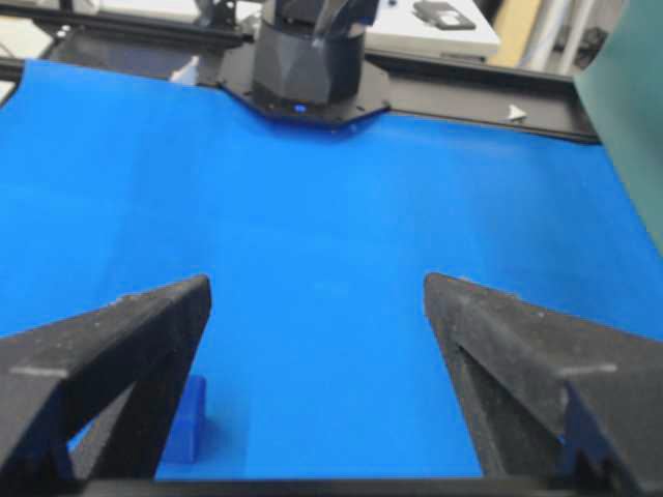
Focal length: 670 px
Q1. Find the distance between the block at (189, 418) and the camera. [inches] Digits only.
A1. 15.7

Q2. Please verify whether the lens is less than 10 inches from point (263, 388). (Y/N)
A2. N

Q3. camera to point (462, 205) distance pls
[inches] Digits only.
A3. 26.4

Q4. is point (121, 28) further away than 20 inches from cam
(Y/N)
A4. Y

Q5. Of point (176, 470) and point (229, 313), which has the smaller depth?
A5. point (176, 470)

